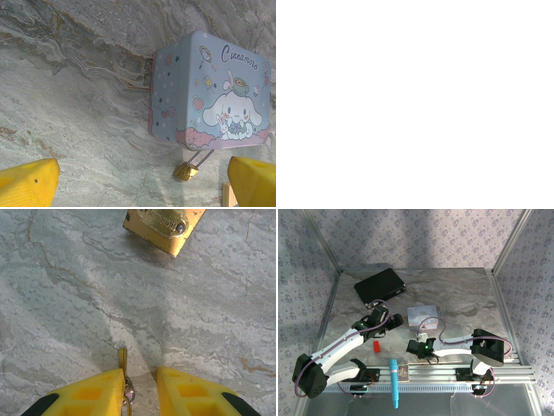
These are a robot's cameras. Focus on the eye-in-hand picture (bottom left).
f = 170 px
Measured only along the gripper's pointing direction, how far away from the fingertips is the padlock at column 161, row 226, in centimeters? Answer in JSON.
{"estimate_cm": 1.1}

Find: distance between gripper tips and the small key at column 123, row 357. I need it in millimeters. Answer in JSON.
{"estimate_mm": 14}

